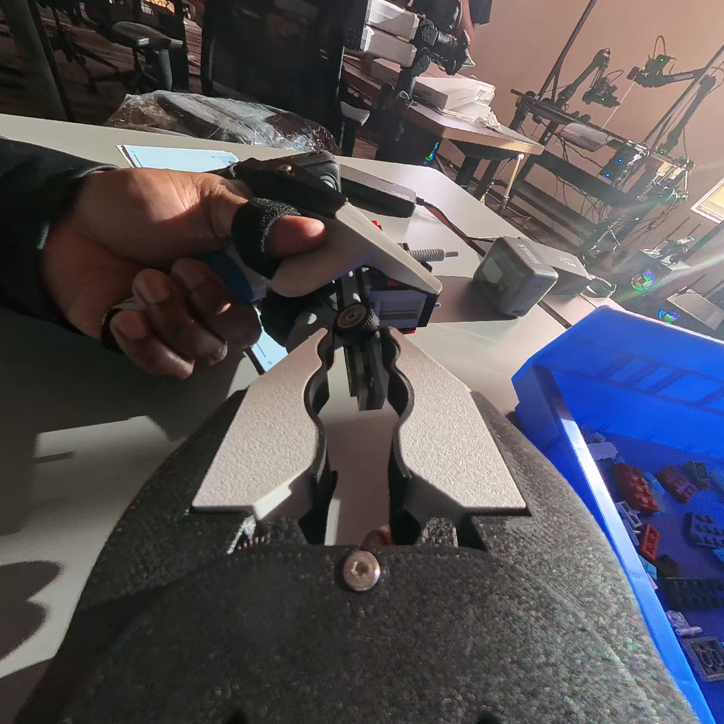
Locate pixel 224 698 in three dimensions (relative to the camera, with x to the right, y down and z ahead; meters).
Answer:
(-0.017, 0.042, 0.038)

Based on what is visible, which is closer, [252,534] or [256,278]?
[252,534]

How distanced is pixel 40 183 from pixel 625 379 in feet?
1.194

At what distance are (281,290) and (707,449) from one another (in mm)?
396

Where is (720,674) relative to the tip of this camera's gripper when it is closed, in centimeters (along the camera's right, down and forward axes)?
(18.8, 17.7, 0.5)

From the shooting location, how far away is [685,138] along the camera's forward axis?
95.90 inches

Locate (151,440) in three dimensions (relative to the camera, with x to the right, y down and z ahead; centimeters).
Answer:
(-11.4, 4.2, 16.3)

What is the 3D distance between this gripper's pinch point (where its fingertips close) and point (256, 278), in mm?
69

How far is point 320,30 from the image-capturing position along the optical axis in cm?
99.1

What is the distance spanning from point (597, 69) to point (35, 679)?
4.001m

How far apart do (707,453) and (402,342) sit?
0.357 m

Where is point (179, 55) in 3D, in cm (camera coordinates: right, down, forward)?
(-136.2, -228.8, 226.5)

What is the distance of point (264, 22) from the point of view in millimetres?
984

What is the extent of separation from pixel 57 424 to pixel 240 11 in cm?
143.2

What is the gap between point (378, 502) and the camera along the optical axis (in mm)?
177

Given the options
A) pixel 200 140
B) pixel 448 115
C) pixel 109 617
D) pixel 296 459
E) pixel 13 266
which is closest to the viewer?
pixel 109 617

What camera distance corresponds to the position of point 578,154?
2.448 meters

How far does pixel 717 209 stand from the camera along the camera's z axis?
2.465 m

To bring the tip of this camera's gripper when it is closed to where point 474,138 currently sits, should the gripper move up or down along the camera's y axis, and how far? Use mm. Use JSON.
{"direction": "up", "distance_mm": 789}

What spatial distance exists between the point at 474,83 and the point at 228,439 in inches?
68.35

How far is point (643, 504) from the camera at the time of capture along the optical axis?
21.3cm

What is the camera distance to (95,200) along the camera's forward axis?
0.140m

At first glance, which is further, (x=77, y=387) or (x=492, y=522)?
(x=77, y=387)

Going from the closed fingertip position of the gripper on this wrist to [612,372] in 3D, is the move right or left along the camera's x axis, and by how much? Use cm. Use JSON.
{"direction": "right", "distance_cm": 18.5}

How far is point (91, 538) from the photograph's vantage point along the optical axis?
132mm

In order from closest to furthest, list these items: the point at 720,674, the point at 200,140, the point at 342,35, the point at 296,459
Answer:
the point at 296,459 → the point at 720,674 → the point at 200,140 → the point at 342,35
